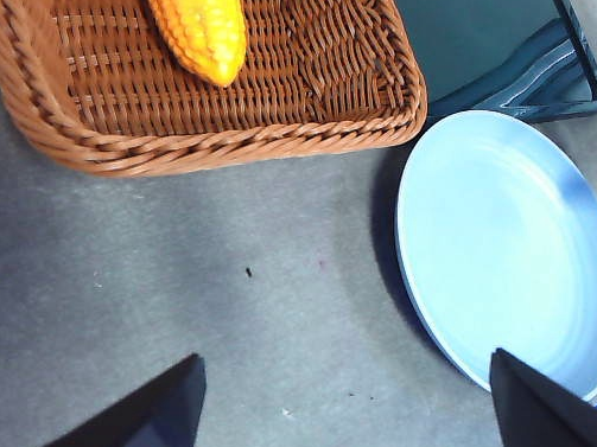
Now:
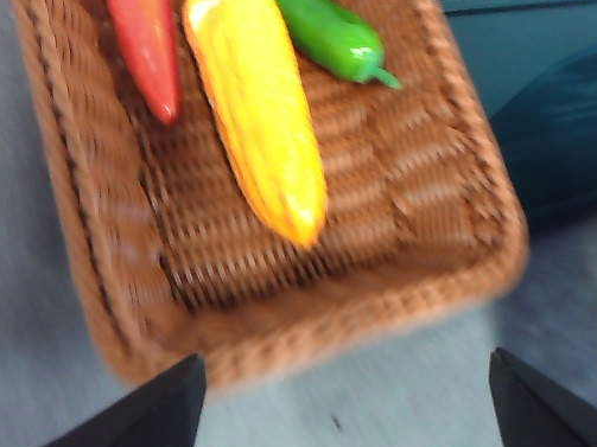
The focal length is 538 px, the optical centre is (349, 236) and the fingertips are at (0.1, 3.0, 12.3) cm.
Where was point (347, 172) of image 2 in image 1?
[263, 50]
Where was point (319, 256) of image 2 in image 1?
[236, 117]
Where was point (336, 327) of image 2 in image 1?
[258, 144]
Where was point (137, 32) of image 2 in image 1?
out of view
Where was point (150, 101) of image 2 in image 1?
out of view
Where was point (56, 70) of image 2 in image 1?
out of view
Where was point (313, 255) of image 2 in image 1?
[230, 115]
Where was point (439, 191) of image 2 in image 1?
[350, 66]
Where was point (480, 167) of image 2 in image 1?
[387, 38]
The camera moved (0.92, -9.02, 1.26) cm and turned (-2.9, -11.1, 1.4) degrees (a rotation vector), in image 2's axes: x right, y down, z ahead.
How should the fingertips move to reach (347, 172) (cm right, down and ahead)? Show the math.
Same point in image 1: (263, 50)
Lens distortion: small
Corrected for the turn = (263, 50) rotated by (2.9, 11.1, -1.4) degrees = (362, 22)
Parallax in y = 22 − 172 = -150 px
Pixels from centre = 22 − 236 = -214 px
Depth = (focal length × move down − pixels from centre × move ahead) / parallax = (538 × (-9.02) − (-214) × 1.26) / (-150) = (-4852.76 − (-269.64)) / (-150) = -4583.12 / (-150) = 30.6 cm
Right of the camera = (x − centre x) × depth / focal length = (347 − 349) × 30.6 / 538 = -0.1 cm
Down from the camera = (y − centre y) × depth / focal length = (172 − 236) × 30.6 / 538 = -3.6 cm
From the fingertips = (right, down, depth) − fingertips = (-0.1, -3.6, 30.6) − (0.1, 3.0, 12.3) = (-0.2, -6.6, 18.3) cm
Between the fingers? no
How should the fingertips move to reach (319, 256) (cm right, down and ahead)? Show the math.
Same point in image 1: (236, 117)
Lens distortion: small
Corrected for the turn = (236, 117) rotated by (2.9, 11.1, -1.4) degrees = (338, 92)
Parallax in y = 92 − 256 = -164 px
Pixels from centre = 92 − 236 = -144 px
Depth = (focal length × move down − pixels from centre × move ahead) / parallax = (538 × (-9.02) − (-144) × 1.26) / (-164) = (-4852.76 − (-181.44)) / (-164) = -4671.32 / (-164) = 28.5 cm
Right of the camera = (x − centre x) × depth / focal length = (319 − 349) × 28.5 / 538 = -1.6 cm
Down from the camera = (y − centre y) × depth / focal length = (256 − 236) × 28.5 / 538 = 1.1 cm
From the fingertips = (right, down, depth) − fingertips = (-1.6, 1.1, 28.5) − (0.1, 3.0, 12.3) = (-1.7, -1.9, 16.2) cm
Between the fingers? no
